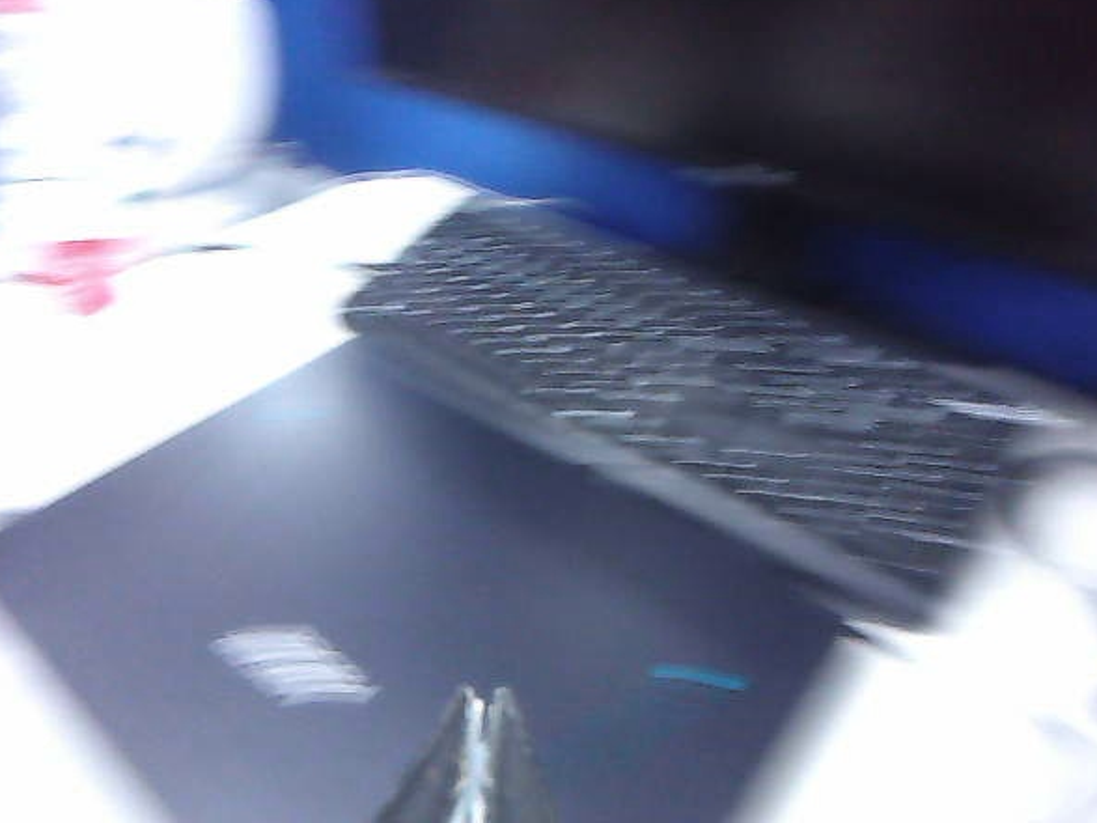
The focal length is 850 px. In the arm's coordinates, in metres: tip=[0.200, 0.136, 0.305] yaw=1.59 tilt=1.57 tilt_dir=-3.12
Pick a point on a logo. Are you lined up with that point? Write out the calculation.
Logo: pixel (286, 663)
Spot straight below the gripper: below the image
Offset right in the image ≈ -0.097 m
Offset up in the image ≈ 0.164 m
Image right, in the arm's axes = (cos(yaw), sin(yaw)) = (cos(1.59), sin(1.59)) = (-0.019, 1.000)
Image up, in the arm's axes = (-sin(yaw), cos(yaw)) = (-1.000, -0.019)
Move = offset right * image right + offset up * image up = -0.097 * (-0.019, 1.000) + 0.164 * (-1.000, -0.019) = (-0.162, -0.100) m
Target = tip + move = (0.200, 0.136) + (-0.162, -0.100) = (0.038, 0.036) m
Length of the move = sqrt((-0.162)^2 + (-0.100)^2) = 0.190 m
Lined up (within 0.02 m)? 0.190 >= 0.02, so no
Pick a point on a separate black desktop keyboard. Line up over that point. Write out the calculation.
Separate black desktop keyboard: pixel (855, 458)
Spot straight below the gripper: below the image
Offset right in the image ≈ 0.160 m
Offset up in the image ≈ 0.288 m
Image right, in the arm's axes = (cos(yaw), sin(yaw)) = (cos(1.59), sin(1.59)) = (-0.019, 1.000)
Image up, in the arm's axes = (-sin(yaw), cos(yaw)) = (-1.000, -0.019)
Move = offset right * image right + offset up * image up = 0.160 * (-0.019, 1.000) + 0.288 * (-1.000, -0.019) = (-0.291, 0.155) m
Target = tip + move = (0.200, 0.136) + (-0.291, 0.155) = (-0.091, 0.291) m
Length of the move = sqrt((-0.291)^2 + 0.155^2) = 0.330 m
Lined up already (within 0.02 m)? 0.330 >= 0.02, so no
